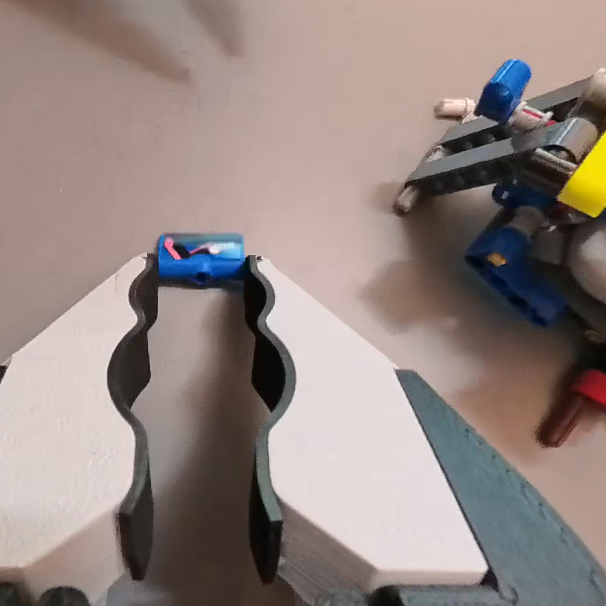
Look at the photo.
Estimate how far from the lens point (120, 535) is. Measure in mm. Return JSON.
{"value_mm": 68}

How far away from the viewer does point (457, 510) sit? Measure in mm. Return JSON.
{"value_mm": 75}

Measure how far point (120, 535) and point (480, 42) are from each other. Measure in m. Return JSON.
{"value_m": 0.199}

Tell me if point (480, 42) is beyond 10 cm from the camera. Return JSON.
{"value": true}

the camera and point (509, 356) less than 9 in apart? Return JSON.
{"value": true}

